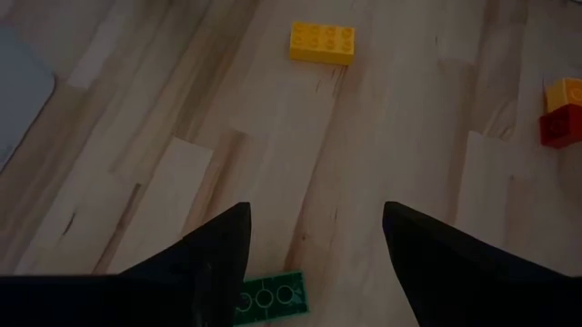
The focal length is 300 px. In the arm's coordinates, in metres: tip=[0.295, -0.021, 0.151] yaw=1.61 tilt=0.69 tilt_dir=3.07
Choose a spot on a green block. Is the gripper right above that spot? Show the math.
Green block: pixel (274, 296)
Going straight down, the gripper lands at: (289, 248)
Error right in the image ≈ -0.013 m
Error up in the image ≈ -0.038 m
Image right, in the arm's axes = (cos(yaw), sin(yaw)) = (cos(1.61), sin(1.61)) = (-0.039, 0.999)
Image up, in the arm's axes = (-sin(yaw), cos(yaw)) = (-0.999, -0.039)
Move = error right × image right + error up × image up = -0.013 × (-0.039, 0.999) + (-0.038) × (-0.999, -0.039) = (0.038, -0.012) m
Target = tip + move = (0.295, -0.021) + (0.038, -0.012) = (0.333, -0.033) m
Distance to move = √(0.038² + (-0.012)²) = 0.040 m
Lined up (within 0.02 m)? 0.040 ≥ 0.02, so no
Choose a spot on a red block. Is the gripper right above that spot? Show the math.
Red block: pixel (560, 123)
Going straight down, the gripper lands at: (289, 248)
Error right in the image ≈ 0.259 m
Error up in the image ≈ 0.114 m
Image right, in the arm's axes = (cos(yaw), sin(yaw)) = (cos(1.61), sin(1.61)) = (-0.039, 0.999)
Image up, in the arm's axes = (-sin(yaw), cos(yaw)) = (-0.999, -0.039)
Move = error right × image right + error up × image up = 0.259 × (-0.039, 0.999) + 0.114 × (-0.999, -0.039) = (-0.124, 0.254) m
Target = tip + move = (0.295, -0.021) + (-0.124, 0.254) = (0.171, 0.233) m
Distance to move = √((-0.124)² + 0.254²) = 0.283 m
Lined up (within 0.02 m)? 0.283 ≥ 0.02, so no
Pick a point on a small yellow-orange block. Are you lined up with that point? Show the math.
Small yellow-orange block: pixel (322, 42)
Going straight down, the gripper lands at: (289, 248)
Error right in the image ≈ 0.030 m
Error up in the image ≈ 0.193 m
Image right, in the arm's axes = (cos(yaw), sin(yaw)) = (cos(1.61), sin(1.61)) = (-0.039, 0.999)
Image up, in the arm's axes = (-sin(yaw), cos(yaw)) = (-0.999, -0.039)
Move = error right × image right + error up × image up = 0.030 × (-0.039, 0.999) + 0.193 × (-0.999, -0.039) = (-0.194, 0.022) m
Target = tip + move = (0.295, -0.021) + (-0.194, 0.022) = (0.101, 0.001) m
Distance to move = √((-0.194)² + 0.022²) = 0.195 m
Lined up (within 0.02 m)? 0.195 ≥ 0.02, so no
